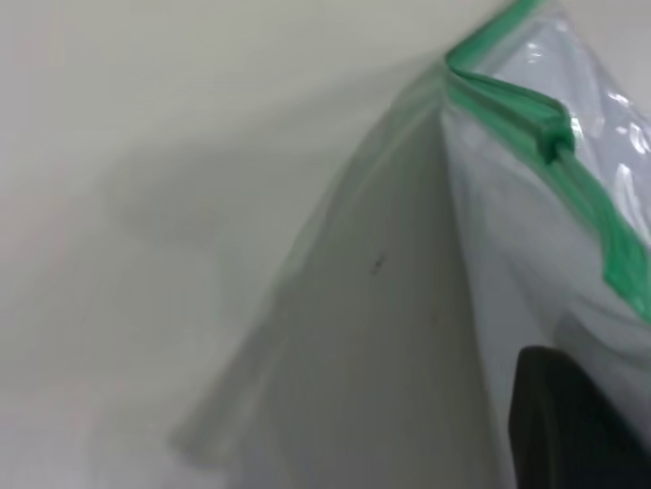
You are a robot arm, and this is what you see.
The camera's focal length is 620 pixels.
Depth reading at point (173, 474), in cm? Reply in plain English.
17.5cm or so.
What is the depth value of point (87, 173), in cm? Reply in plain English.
19.1cm or so.
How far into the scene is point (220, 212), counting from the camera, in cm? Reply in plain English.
Depth: 20.9cm.
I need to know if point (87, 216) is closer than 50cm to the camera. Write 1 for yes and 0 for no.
1
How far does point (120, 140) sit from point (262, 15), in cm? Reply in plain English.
Straight line: 8.6cm.
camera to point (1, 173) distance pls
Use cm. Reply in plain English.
Around 17.8cm.
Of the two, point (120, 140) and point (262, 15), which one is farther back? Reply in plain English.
Probably point (262, 15).
